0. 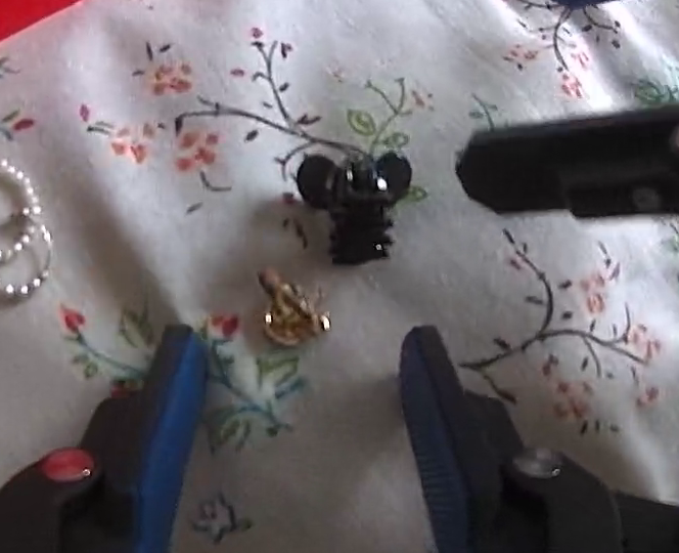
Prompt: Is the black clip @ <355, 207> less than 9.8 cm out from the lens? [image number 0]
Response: Nope.

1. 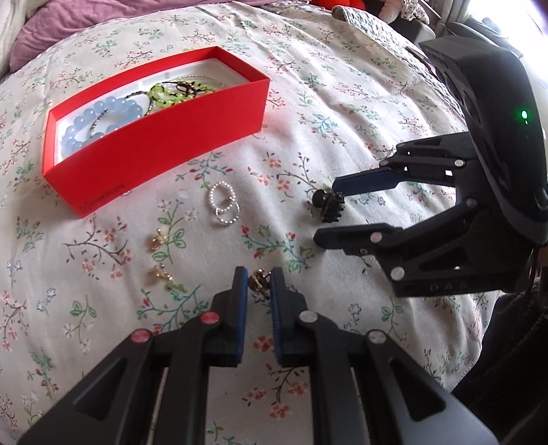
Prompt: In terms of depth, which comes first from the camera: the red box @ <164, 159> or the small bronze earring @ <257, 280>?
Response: small bronze earring

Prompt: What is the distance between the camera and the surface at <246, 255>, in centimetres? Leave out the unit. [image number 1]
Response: 14.2

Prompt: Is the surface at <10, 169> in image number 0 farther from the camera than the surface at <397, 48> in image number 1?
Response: Nope.

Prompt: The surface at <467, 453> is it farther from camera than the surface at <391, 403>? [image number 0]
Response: Nope.

